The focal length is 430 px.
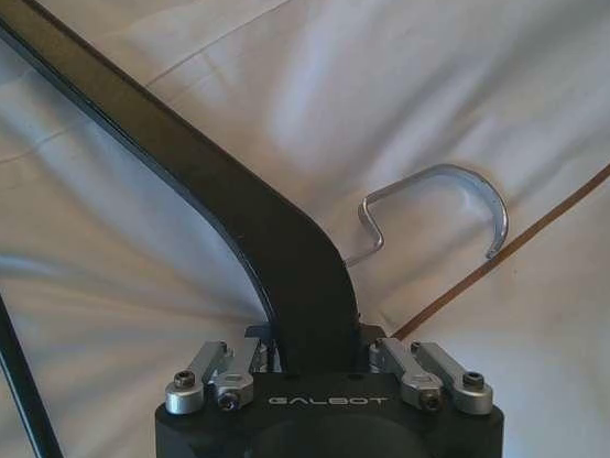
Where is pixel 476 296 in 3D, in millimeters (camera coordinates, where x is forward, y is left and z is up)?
(218, -86, -34)

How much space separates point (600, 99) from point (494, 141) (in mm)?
68

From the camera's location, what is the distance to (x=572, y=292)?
0.226m

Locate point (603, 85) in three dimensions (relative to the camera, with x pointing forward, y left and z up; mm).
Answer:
(239, -162, 78)

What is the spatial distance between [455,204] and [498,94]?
6.3cm

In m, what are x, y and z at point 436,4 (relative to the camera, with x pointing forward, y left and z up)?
(0.225, -0.068, 0.116)

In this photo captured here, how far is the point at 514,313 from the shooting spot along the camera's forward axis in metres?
0.220

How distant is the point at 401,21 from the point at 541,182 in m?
0.110

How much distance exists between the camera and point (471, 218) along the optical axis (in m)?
0.222

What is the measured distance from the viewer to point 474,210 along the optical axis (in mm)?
222

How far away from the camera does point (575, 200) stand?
23.1 cm

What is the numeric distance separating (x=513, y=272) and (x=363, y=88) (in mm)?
120

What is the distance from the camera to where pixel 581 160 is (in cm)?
23.3

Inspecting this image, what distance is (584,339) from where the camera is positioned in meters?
0.225

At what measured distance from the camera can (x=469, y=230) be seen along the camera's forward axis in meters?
0.221

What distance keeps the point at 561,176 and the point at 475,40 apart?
8.5cm

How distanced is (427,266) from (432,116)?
0.076 metres

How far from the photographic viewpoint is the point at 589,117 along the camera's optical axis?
236 millimetres
